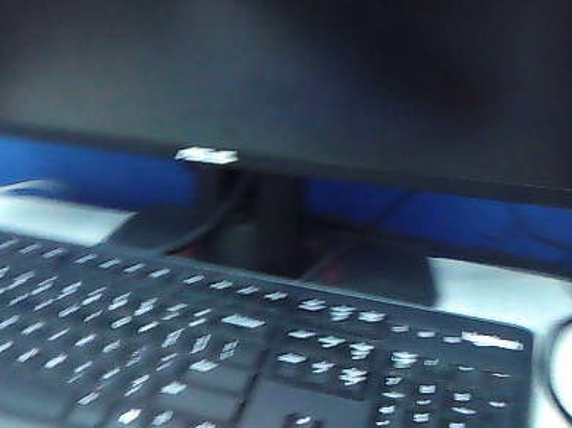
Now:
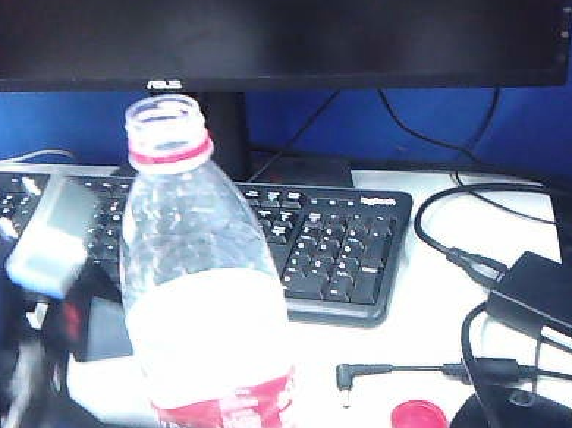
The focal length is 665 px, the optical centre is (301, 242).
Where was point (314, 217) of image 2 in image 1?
[401, 360]
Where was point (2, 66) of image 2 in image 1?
out of view
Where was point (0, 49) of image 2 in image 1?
out of view
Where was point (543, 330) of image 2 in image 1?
out of view
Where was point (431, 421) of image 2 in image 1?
out of view
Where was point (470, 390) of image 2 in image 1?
out of view
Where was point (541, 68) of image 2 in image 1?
out of view
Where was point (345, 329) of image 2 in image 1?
out of view
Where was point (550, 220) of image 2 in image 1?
out of view
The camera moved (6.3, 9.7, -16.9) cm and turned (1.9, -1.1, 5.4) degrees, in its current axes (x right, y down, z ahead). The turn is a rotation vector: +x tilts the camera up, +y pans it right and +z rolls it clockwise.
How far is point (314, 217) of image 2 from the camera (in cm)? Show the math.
Same point in image 1: (401, 360)
Lens distortion: small
With the camera's turn undone = (401, 360) rotated by (-1.9, 1.1, -5.4) degrees = (427, 373)
Parallax in y = 373 - 217 = 156 px
Pixels from centre = 373 - 242 = 131 px
Depth = (focal length × move down - pixels from centre × move ahead) / parallax = (665 × 9.7 - 131 × (-16.9)) / 156 = (6450.5 - (-2213.9)) / 156 = 8664.4 / 156 = 55.5 cm
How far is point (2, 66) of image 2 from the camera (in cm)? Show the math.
Same point in image 1: out of view, so can't triangulate
Depth ≈ 57.6 cm
